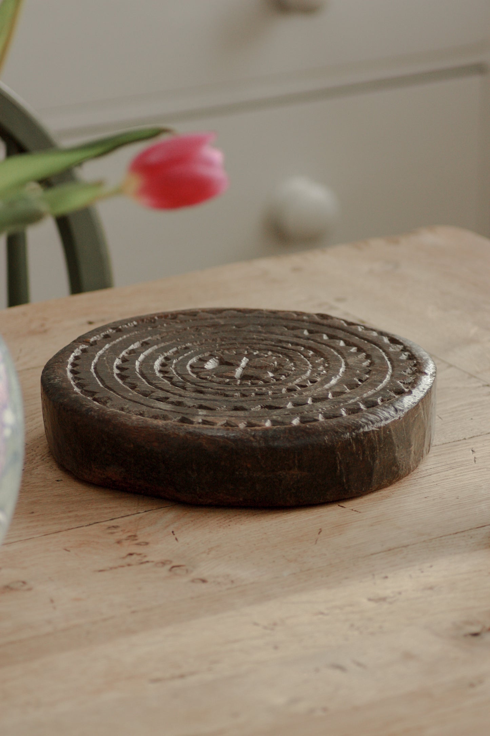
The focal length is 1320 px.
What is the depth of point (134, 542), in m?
0.777
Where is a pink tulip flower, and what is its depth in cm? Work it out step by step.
Position in the image: (176, 173)
Opposite edges: (122, 187), (222, 161)
Span in pixels = sqrt((222 - 122)^2 + (187 - 161)^2) = 103 px
Actual span: about 4.8 cm
Distance = focal length * actual span / span in pixels = 1320 * 4.8 / 103 = 61.5 cm
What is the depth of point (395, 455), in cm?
83.1
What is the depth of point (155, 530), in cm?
79.1
